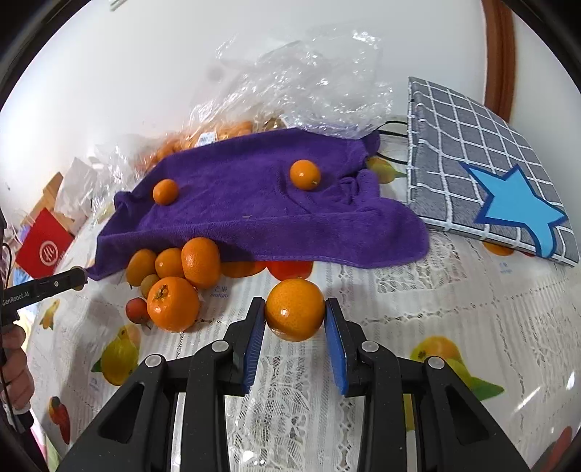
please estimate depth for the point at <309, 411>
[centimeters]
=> 10.4
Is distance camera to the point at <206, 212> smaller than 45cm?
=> Yes
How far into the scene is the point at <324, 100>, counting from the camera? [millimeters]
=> 287
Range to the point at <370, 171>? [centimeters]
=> 18.7
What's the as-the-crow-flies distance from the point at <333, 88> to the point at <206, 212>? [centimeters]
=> 25.6
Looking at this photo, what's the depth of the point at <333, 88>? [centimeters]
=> 27.1
